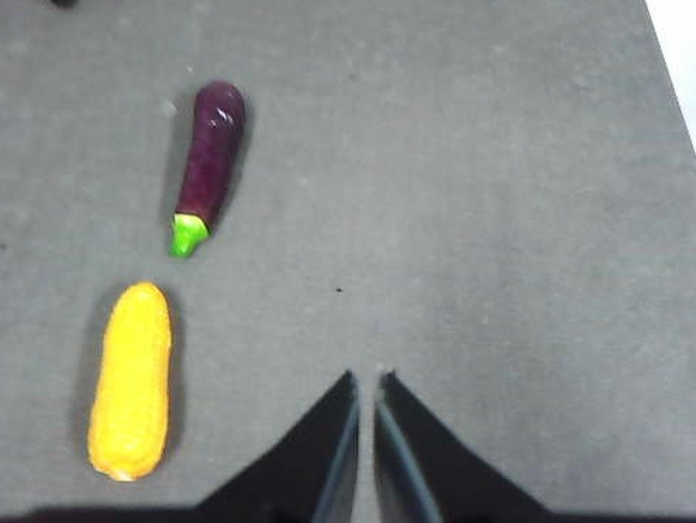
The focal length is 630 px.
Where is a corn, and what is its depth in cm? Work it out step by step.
Position in the image: (127, 433)
Opposite edges: (120, 480), (148, 282)
Span in pixels = √((148 − 120)² + (480 − 282)²) = 200 px
Actual span ≈ 13.1 cm
Distance from the camera = focal length × actual span ÷ span in pixels = 630 × 13.1 ÷ 200 = 41.3 cm
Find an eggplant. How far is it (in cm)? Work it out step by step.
Position in the image: (217, 131)
Opposite edges: (187, 167), (230, 174)
Span in pixels = √((230 − 187)² + (174 − 167)²) = 44 px
Actual span ≈ 3.3 cm
Distance from the camera = focal length × actual span ÷ span in pixels = 630 × 3.3 ÷ 44 = 47.2 cm
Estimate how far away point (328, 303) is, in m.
0.498
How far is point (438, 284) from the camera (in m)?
0.530
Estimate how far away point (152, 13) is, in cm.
61.5
